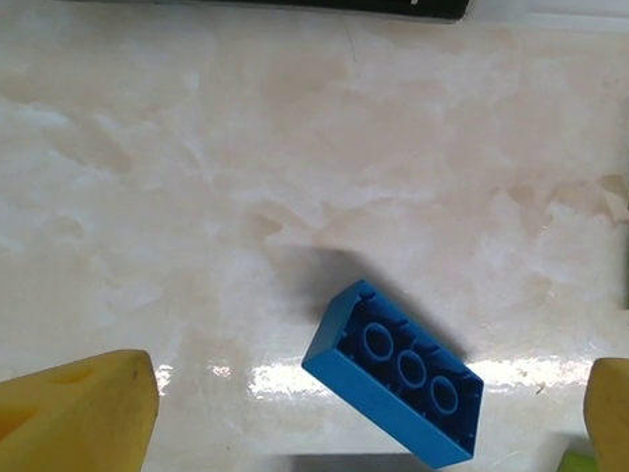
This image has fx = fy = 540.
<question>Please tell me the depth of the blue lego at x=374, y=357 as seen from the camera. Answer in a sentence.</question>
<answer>The camera is 17.7 centimeters from the blue lego at x=374, y=357.</answer>
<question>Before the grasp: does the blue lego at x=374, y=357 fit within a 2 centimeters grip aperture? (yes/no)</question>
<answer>No.</answer>
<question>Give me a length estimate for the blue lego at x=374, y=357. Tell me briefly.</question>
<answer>Best guess, 6.6 centimeters.</answer>
